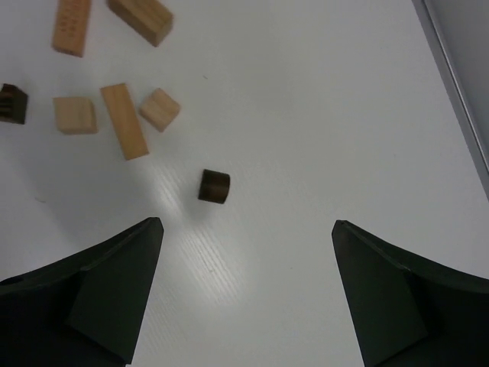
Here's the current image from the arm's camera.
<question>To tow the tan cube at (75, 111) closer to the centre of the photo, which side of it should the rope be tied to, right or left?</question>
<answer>Right</answer>
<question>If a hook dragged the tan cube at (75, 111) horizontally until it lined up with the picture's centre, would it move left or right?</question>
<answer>Right</answer>
